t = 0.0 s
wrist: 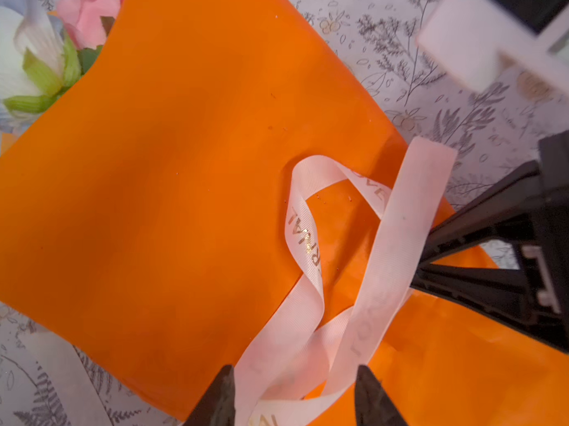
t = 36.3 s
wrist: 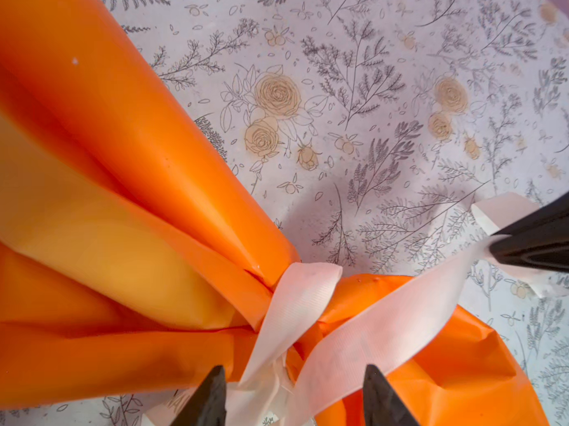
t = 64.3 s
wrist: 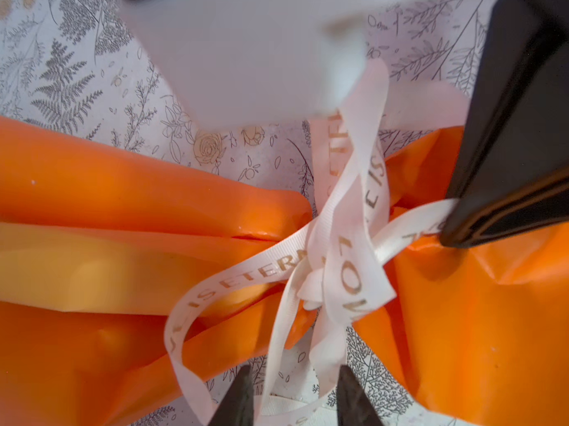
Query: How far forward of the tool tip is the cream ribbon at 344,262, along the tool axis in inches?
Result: 0.2
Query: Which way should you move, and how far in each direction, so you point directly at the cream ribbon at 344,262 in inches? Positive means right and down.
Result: (0.6, -1.6)
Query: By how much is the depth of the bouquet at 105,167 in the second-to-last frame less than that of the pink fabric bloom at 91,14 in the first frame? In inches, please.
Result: 4.3
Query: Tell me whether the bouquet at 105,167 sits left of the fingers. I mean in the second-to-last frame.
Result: yes
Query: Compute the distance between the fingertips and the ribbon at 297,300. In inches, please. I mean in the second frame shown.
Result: 1.3
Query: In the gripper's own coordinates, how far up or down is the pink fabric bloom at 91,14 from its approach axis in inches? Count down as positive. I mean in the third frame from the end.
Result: -5.0
